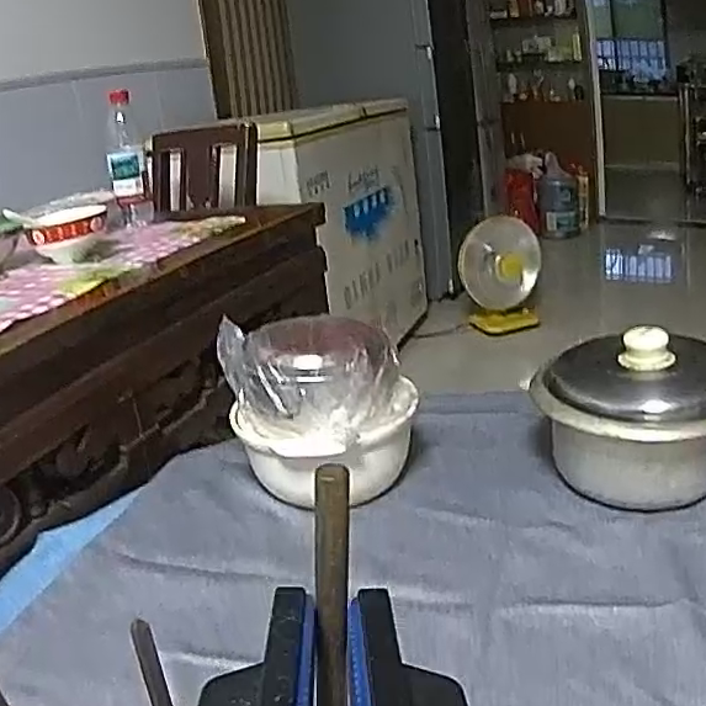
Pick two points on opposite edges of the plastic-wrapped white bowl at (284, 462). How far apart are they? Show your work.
Real span ≈ 15.2 cm
Edges: (249, 461), (410, 436)
Span in pixels = sqrt((410 - 249)^2 + (461 - 436)^2) = 163 px
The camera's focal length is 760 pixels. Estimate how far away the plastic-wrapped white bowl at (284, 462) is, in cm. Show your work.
Distance = focal length * real span / span in pixels = 760 * 15.2 / 163 = 70.9 cm
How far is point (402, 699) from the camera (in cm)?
9.3
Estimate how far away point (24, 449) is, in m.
0.671
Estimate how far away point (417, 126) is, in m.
2.854
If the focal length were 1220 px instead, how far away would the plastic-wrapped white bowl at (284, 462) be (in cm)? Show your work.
Distance = focal length * real span / span in pixels = 1220 * 15.2 / 163 = 113.8 cm
